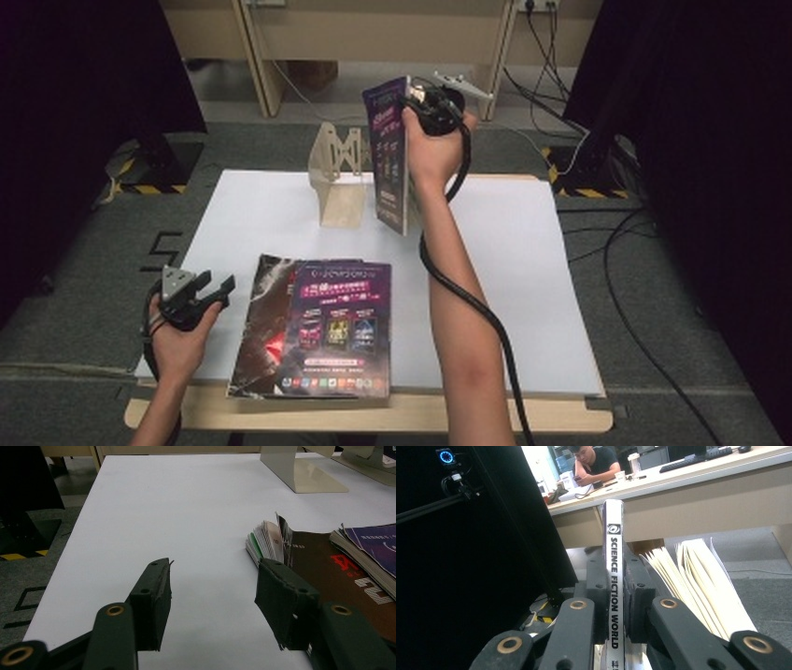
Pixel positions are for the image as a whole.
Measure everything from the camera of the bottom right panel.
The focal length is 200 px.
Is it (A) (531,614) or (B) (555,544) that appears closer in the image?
(B) (555,544)

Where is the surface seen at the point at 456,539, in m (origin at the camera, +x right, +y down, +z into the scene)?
(-0.775, -0.109, 1.137)

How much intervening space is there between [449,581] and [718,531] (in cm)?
163.8

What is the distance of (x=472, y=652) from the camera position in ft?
3.908

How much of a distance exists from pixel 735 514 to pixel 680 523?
1.028 feet

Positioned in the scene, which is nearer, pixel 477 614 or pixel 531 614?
pixel 477 614

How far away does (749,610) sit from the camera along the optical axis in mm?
1136

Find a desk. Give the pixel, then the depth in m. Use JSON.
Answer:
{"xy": [723, 474], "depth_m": 1.113}

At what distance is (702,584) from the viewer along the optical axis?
13.8 centimetres

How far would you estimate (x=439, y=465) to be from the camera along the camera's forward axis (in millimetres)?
1090

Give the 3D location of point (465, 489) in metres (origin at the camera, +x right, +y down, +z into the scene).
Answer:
(-0.718, -0.386, 1.129)

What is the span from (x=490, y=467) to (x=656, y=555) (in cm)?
133.8

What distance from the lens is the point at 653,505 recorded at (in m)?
1.374

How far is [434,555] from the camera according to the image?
3.397 feet

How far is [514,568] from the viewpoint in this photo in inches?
59.90

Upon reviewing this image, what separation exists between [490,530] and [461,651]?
73.9 centimetres

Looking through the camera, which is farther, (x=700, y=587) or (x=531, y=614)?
(x=531, y=614)

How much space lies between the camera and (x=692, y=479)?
1.190 meters
